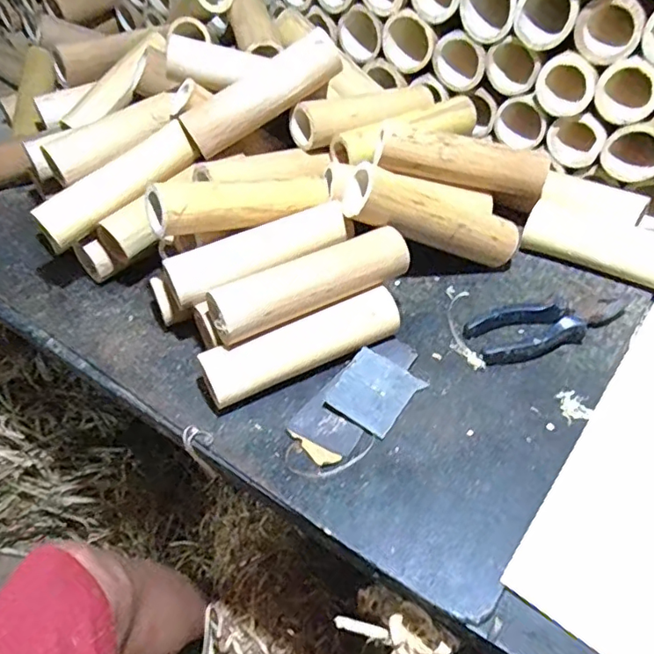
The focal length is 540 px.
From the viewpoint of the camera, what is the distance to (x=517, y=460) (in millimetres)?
424

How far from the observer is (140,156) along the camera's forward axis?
570mm

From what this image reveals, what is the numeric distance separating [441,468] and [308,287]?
18.3cm

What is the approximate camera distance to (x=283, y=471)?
0.427m

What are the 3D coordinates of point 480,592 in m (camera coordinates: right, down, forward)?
(0.101, 0.174, 0.358)

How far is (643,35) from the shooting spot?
51.0cm

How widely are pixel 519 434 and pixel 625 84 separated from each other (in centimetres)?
37.2

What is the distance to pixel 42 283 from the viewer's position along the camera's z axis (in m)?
0.618

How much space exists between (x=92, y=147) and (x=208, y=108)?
146 millimetres

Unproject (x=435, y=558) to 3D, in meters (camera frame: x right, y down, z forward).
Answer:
(0.074, 0.159, 0.372)

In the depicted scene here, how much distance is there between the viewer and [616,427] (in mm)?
442

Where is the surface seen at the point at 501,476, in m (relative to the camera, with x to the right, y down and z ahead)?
(0.133, 0.114, 0.414)

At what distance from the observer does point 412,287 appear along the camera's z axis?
0.577 meters

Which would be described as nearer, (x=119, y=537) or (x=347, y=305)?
(x=347, y=305)

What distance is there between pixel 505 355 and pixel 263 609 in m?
0.448

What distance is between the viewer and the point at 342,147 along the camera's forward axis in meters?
0.605

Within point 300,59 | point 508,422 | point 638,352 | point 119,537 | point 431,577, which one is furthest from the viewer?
point 119,537

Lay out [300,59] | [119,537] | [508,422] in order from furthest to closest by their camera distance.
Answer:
[119,537] → [300,59] → [508,422]

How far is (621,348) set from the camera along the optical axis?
1.650ft

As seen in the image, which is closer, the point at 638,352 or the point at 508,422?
the point at 508,422

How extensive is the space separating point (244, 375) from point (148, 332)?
143 mm

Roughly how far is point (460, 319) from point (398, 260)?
0.095 m

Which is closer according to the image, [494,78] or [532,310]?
[532,310]
